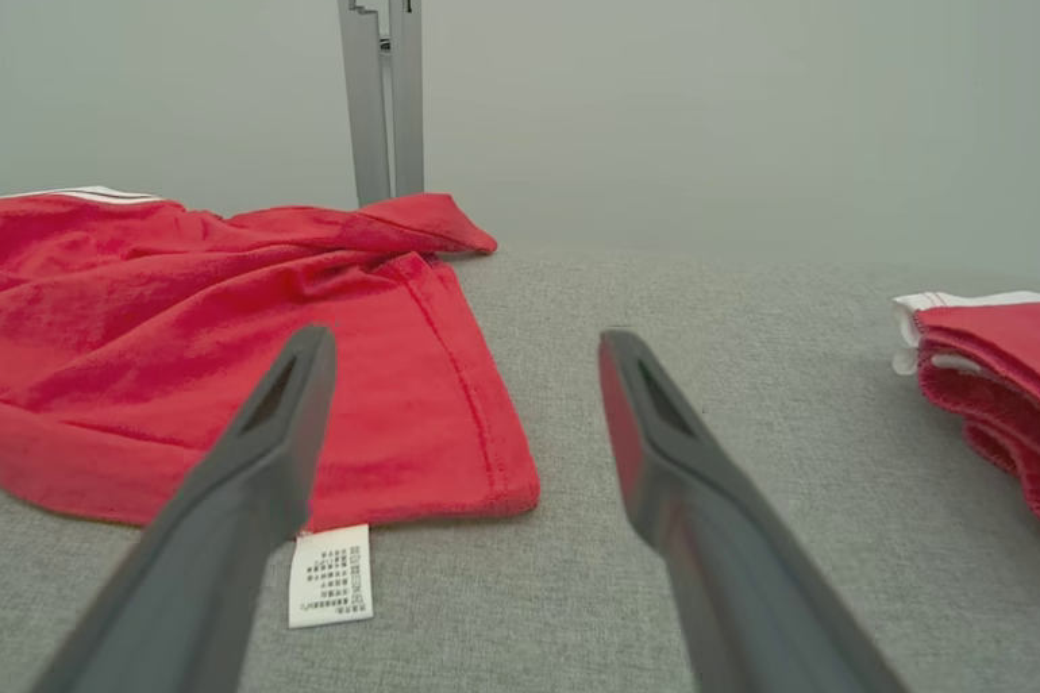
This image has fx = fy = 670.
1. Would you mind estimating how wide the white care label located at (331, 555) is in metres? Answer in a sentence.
I'd say 0.026 metres.
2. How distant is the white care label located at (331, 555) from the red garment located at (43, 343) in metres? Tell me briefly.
0.167 metres or so.
